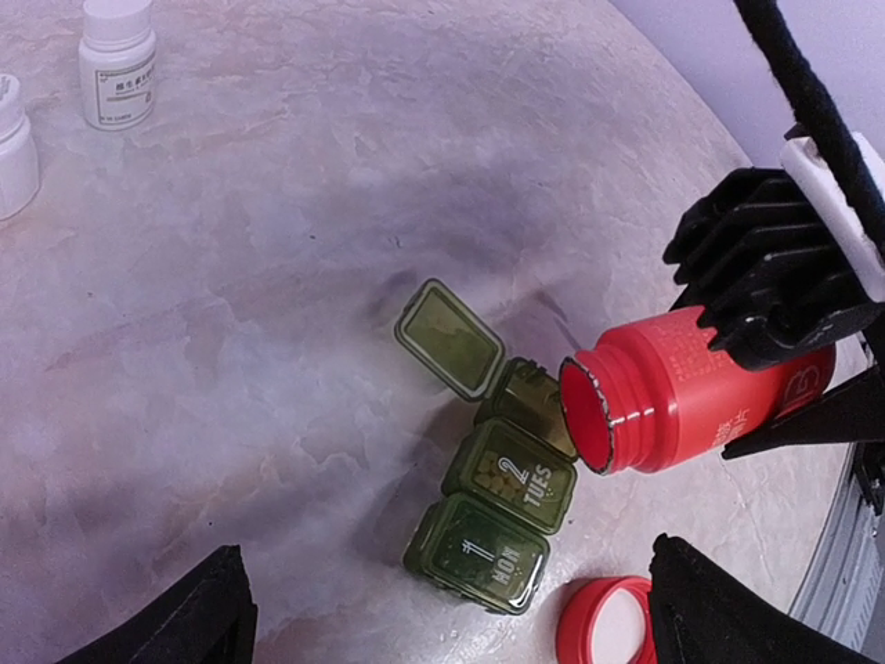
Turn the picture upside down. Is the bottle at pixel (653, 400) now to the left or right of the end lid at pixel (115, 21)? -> left
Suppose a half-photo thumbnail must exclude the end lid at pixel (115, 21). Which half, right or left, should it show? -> right
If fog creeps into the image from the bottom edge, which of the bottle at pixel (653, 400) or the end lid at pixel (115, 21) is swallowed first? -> the bottle
